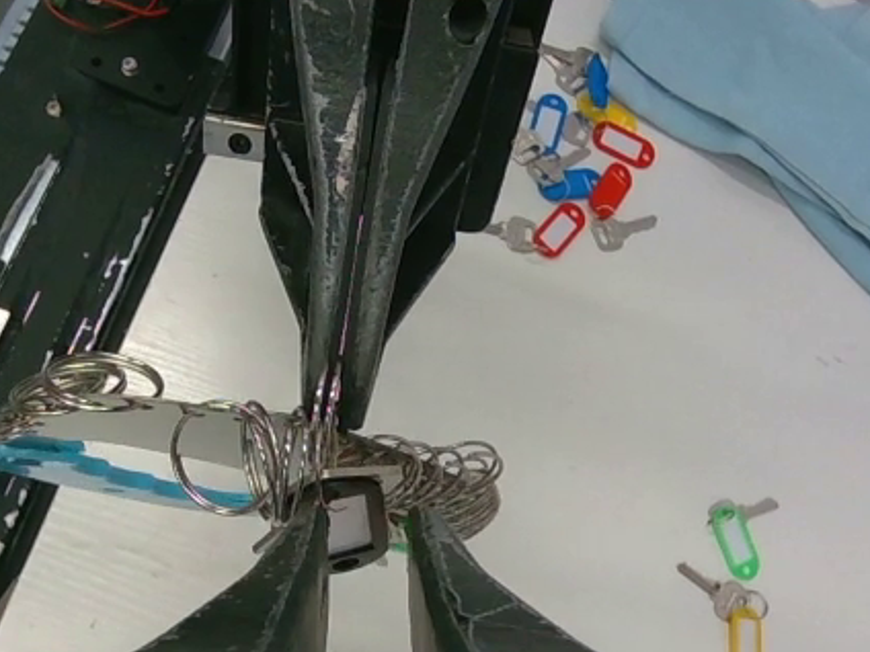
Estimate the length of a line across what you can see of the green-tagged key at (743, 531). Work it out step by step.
Real size ≈ 4.8 cm
Opposite edges: (743, 505), (743, 579)
Size in pixels = 579 − 505 = 74 px
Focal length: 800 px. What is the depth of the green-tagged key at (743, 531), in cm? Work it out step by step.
Distance = focal length × real size ÷ size in pixels = 800 × 4.8 ÷ 74 = 51.9 cm
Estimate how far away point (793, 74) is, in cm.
57.3
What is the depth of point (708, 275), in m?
0.560
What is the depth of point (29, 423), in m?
0.156
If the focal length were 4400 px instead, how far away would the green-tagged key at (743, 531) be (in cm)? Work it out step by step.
Distance = focal length × real size ÷ size in pixels = 4400 × 4.8 ÷ 74 = 285.4 cm
